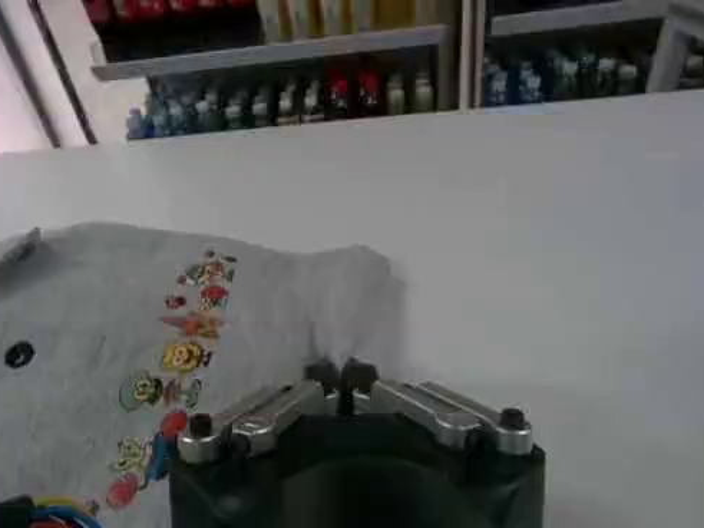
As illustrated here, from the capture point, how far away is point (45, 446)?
20.9cm

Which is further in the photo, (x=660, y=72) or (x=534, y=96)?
(x=534, y=96)

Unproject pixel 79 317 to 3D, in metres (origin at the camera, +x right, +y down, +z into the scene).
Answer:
(-0.166, 0.033, 0.280)

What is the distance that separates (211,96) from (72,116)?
102.9 cm

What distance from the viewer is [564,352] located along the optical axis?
0.229 metres

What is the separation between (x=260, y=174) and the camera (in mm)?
414

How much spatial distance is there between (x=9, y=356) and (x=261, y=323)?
0.146 m

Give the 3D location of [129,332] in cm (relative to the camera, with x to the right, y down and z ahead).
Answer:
(-12.8, 3.9, 26.6)

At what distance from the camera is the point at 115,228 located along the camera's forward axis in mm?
350

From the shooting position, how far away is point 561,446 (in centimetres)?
19.0

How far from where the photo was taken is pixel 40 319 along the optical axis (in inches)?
11.12

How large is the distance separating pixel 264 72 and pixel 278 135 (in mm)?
1032

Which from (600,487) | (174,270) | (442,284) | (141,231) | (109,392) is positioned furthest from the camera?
(141,231)

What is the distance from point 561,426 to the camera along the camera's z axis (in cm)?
19.7

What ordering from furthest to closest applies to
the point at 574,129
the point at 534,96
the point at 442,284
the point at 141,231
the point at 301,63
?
the point at 301,63
the point at 534,96
the point at 574,129
the point at 141,231
the point at 442,284

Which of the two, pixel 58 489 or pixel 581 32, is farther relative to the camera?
pixel 581 32

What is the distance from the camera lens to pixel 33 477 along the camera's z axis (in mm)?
198

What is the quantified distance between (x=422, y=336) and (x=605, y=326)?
3.55 inches

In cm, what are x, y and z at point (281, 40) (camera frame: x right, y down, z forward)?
(-17.2, -53.9, 114.8)

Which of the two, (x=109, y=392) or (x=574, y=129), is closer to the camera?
(x=109, y=392)

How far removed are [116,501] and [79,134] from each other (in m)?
2.201

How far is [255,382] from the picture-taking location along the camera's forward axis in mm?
229

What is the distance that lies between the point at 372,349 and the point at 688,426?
13.5cm
